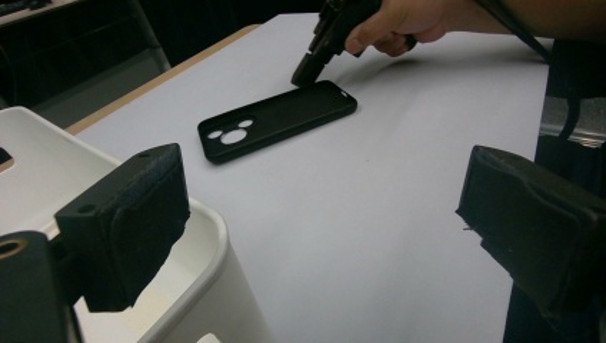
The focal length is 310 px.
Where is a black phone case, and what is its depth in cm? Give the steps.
Location: (272, 119)
Edge pixels: (203, 145), (346, 93)
Size in pixels = √((346 - 203)² + (145 - 93)²) = 152 px
Actual size ≈ 16.9 cm
Distance from the camera = focal length × actual size / size in pixels = 310 × 16.9 / 152 = 34.5 cm
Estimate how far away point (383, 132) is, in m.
0.292
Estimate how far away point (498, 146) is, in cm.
24.9
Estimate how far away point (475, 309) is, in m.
0.161
